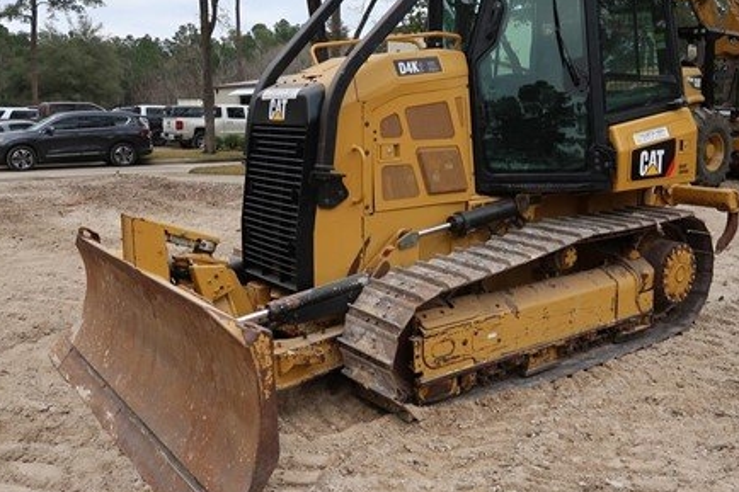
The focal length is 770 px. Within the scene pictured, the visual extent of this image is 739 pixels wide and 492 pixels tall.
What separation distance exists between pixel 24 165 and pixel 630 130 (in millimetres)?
18475

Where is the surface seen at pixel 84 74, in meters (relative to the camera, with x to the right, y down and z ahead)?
(-21.42, -12.98, 58.86)

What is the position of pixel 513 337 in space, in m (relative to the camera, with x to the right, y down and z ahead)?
(0.85, 0.54, 4.54)

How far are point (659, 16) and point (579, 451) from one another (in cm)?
340

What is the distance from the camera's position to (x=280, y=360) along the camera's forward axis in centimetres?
410

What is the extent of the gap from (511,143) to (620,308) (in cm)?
135

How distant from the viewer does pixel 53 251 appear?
9143mm

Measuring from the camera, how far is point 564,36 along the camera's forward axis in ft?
16.2

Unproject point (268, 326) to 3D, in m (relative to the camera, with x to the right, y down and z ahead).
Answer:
(-0.55, 0.43, 4.25)

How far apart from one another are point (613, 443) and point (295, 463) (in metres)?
1.61

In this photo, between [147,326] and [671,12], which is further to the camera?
[671,12]

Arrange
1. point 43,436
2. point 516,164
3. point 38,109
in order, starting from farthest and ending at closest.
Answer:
point 38,109 > point 516,164 > point 43,436

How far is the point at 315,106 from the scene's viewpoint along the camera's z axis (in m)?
4.41

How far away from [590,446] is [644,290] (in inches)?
68.8

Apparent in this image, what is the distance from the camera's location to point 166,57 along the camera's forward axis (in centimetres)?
7814

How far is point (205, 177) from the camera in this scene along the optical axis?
17070 millimetres

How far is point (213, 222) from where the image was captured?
11227 mm

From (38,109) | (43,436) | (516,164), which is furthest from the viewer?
(38,109)

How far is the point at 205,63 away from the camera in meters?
23.2

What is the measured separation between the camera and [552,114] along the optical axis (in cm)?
496

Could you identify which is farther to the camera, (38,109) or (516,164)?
(38,109)

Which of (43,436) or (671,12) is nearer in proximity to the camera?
(43,436)

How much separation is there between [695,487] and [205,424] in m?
2.26
